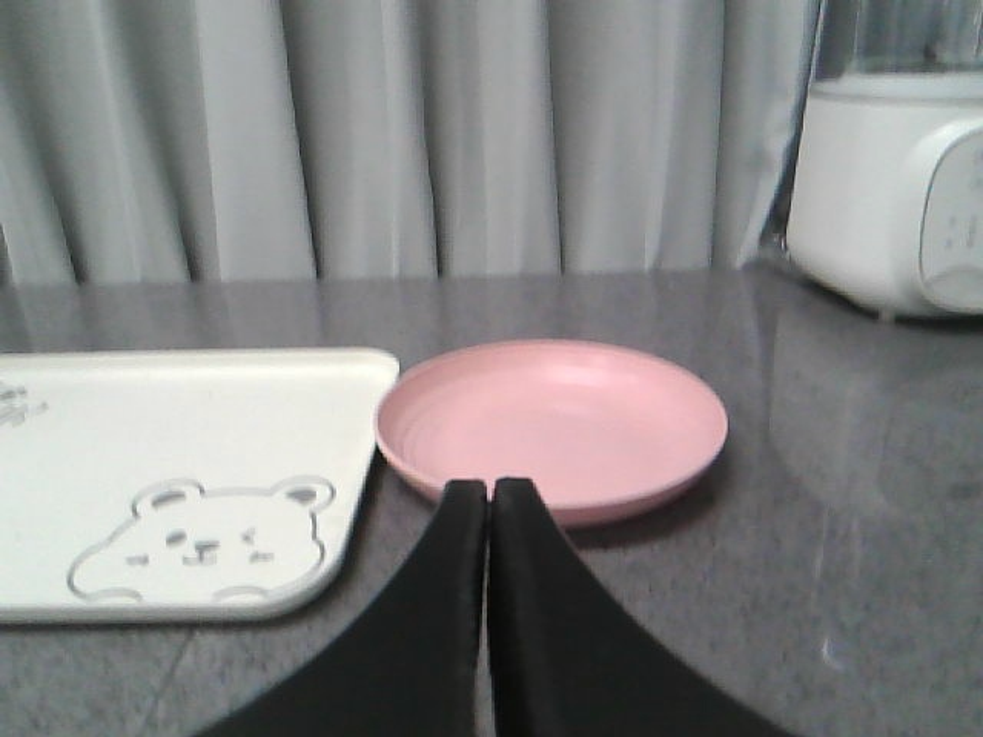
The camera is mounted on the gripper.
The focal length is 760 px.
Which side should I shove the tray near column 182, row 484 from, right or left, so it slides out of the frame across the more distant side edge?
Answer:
left
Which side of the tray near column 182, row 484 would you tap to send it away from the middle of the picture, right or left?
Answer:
right
